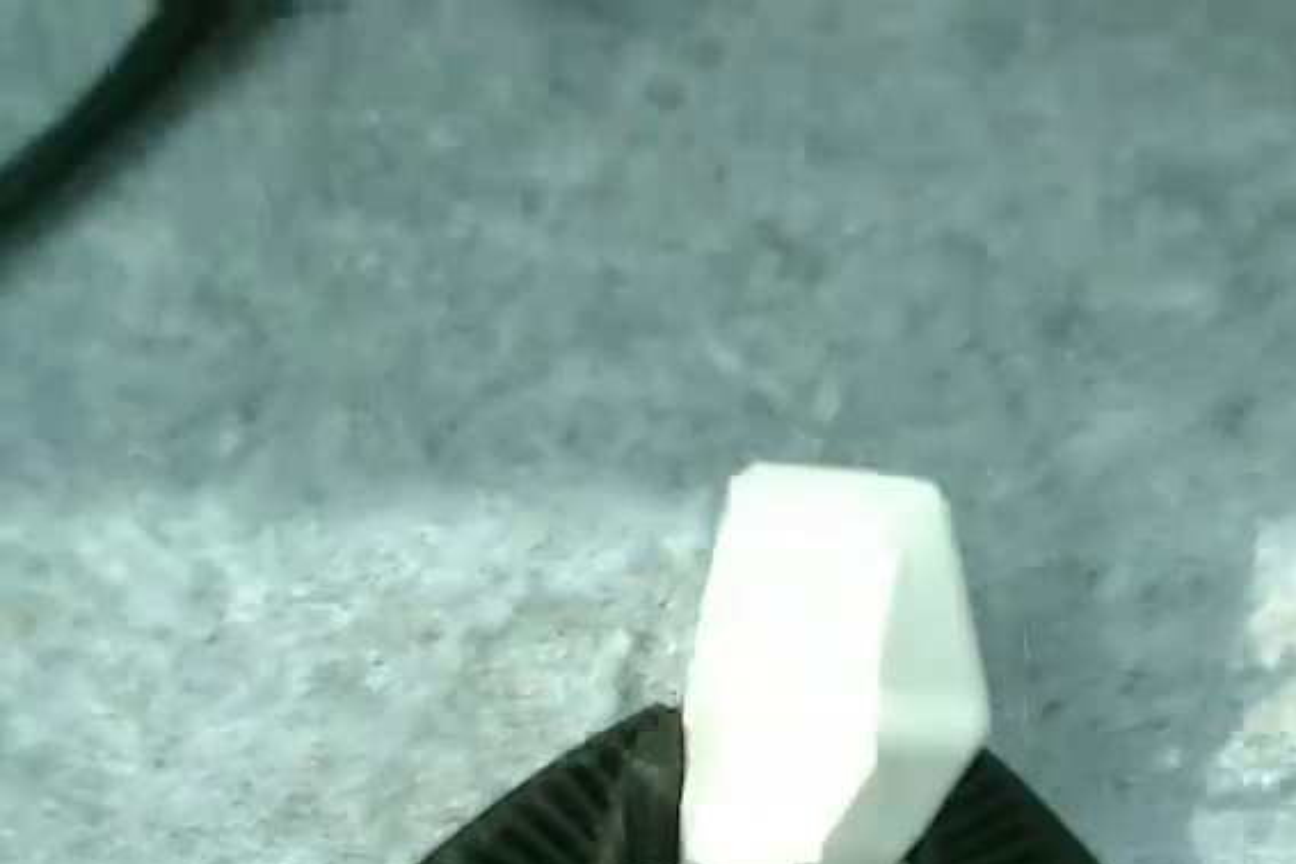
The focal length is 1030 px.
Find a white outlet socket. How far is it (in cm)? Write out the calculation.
Position in the image: (824, 666)
Edges: (684, 696), (987, 719)
Span in the image = sqrt((987 - 684)^2 + (719 - 696)^2) = 304 px
Physical span ≈ 3.4 cm
Distance from the camera = focal length * physical span / span in the image = 1030 * 3.4 / 304 = 11.5 cm
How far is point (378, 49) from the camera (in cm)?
10.5
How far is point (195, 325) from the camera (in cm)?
11.7
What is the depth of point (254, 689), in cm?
14.0
